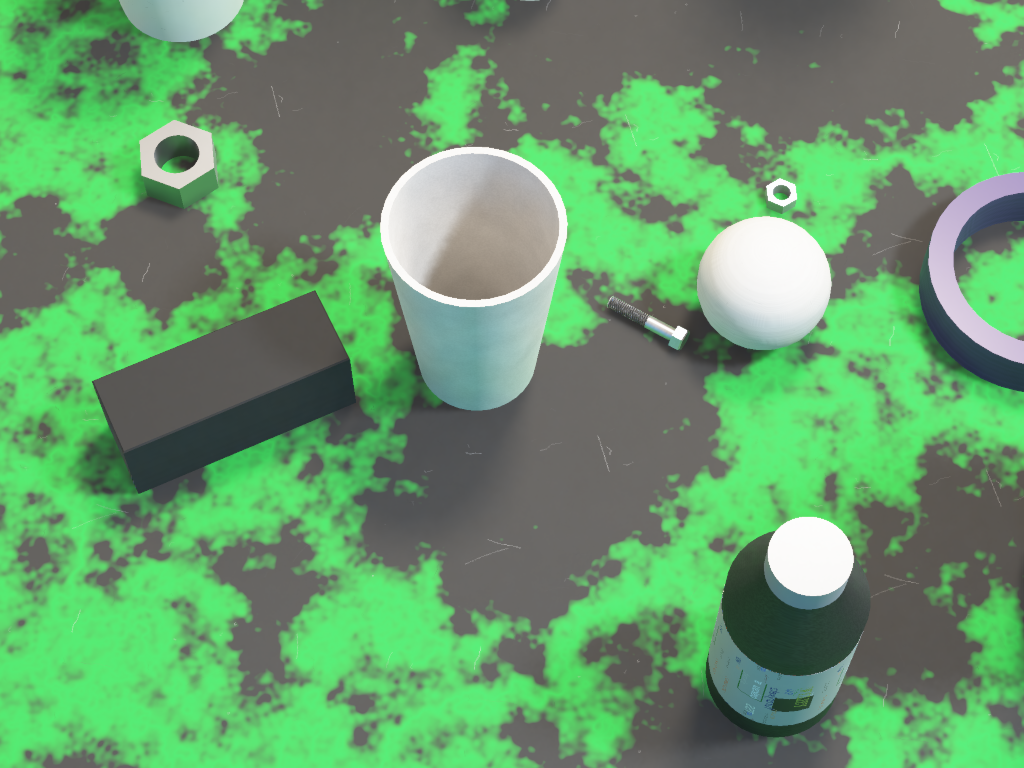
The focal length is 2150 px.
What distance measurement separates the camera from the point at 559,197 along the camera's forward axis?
0.835 m

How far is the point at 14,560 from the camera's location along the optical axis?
88.4cm

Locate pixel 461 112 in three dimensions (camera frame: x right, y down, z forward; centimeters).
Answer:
(-2.3, -12.5, 98.6)

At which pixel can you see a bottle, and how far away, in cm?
[787, 628], 76.6 cm

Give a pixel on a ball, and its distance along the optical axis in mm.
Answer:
(764,283), 884 mm

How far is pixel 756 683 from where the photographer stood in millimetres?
803

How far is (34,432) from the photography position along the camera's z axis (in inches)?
35.87

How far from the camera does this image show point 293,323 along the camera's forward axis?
88.8cm

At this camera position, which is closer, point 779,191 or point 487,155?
point 487,155

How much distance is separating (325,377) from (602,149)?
18.2 centimetres

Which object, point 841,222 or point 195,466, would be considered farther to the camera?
point 841,222

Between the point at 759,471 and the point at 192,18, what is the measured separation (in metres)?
0.334

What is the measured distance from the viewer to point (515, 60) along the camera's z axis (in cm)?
99.9

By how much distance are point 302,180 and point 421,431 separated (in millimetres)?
138

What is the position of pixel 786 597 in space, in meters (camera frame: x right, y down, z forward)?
(0.097, 0.075, 0.755)

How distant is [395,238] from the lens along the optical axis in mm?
846

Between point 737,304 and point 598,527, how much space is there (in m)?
0.109

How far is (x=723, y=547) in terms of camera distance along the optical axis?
34.95 inches

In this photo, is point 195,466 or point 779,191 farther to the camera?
point 779,191
